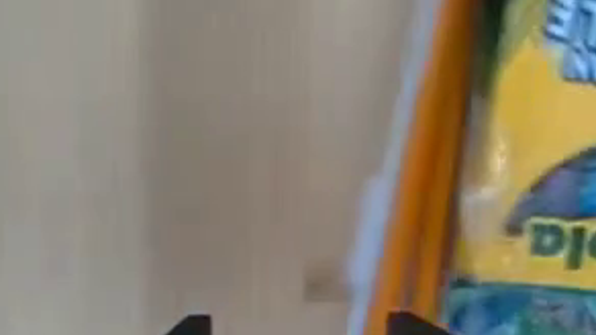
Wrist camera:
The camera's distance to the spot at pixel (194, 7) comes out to 18.9 centimeters.
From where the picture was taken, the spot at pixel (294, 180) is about 19.0 centimeters away.
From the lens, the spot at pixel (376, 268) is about 17.6 centimeters away.
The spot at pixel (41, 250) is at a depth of 19.2 centimeters.
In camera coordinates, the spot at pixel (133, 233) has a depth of 19.1 centimeters.
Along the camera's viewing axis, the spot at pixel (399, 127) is 18.9 centimeters out.
